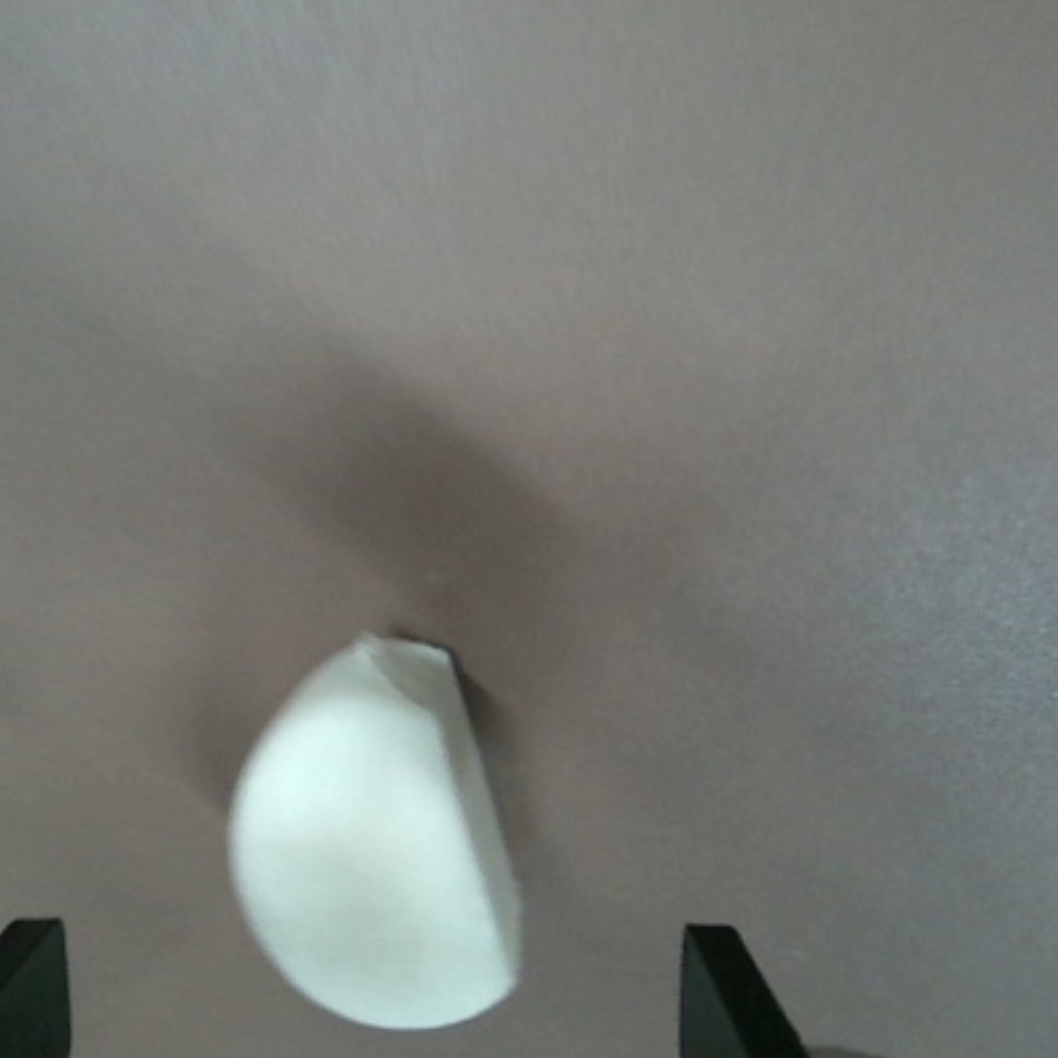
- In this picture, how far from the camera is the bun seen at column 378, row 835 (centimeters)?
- 16.6cm.
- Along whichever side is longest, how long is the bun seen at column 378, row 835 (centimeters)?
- 6.3cm.
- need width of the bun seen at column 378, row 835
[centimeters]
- 4.4cm.
